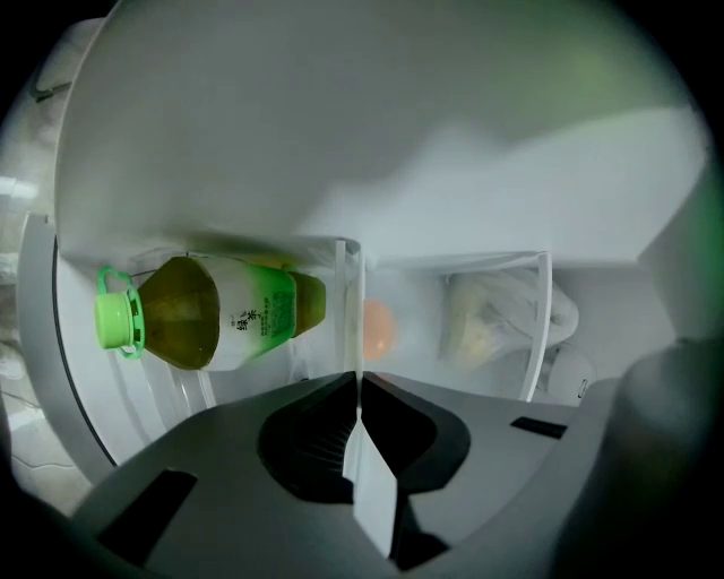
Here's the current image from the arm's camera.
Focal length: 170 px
- the green-capped tea bottle at (215,312) ↔ the pale bag at (499,317) distance: 40 centimeters
- the spot at pixel (433,278) ↔ the spot at pixel (279,318) distance: 36 centimeters
- the spot at pixel (287,303) ↔ the spot at pixel (259,327) distance: 5 centimeters
- the spot at pixel (421,363) ↔ the spot at pixel (203,309) distance: 45 centimeters
- sensor-to-pale bag at (499,317) distance: 27 centimeters
- closest to lens, the spot at pixel (296,299) or the green-capped tea bottle at (215,312): the green-capped tea bottle at (215,312)
- distance from camera to the spot at pixel (203,309): 8 centimeters
- the spot at pixel (259,327) depth estimate: 12 centimeters
